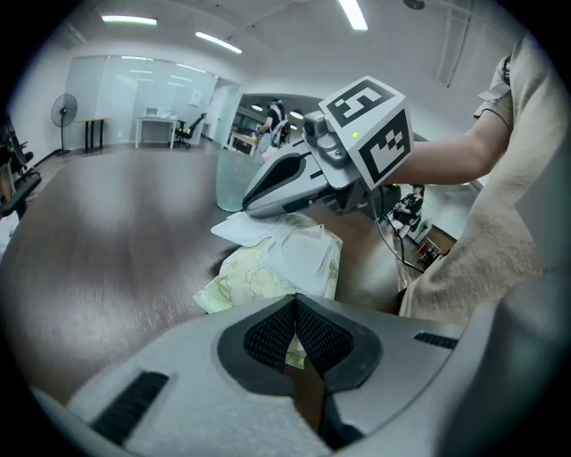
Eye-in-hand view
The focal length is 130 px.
> Is the surface at 215,116 nearer the camera than the surface at 274,221, or is it the reverse?
surface at 274,221
> camera to the surface at 375,116 distance pls
Measure in millimeters.
71
> Say the depth of the surface at 188,187. Measure in millimeters.
242
> For this image, determine the depth of the surface at 175,300. Measure in millimeters.
93
> How far off is the surface at 323,249 from whoever took this picture (millimeters)?
156
> I need the actual distance from the surface at 188,187 to the surface at 215,116, not the on-screen one. Measure in millimeters.
6022
> Where along the depth axis is the surface at 202,140, counting from the camera (millimeters)?
4125
> How far is the surface at 274,221 from the surface at 375,116 (millimeters)?
144
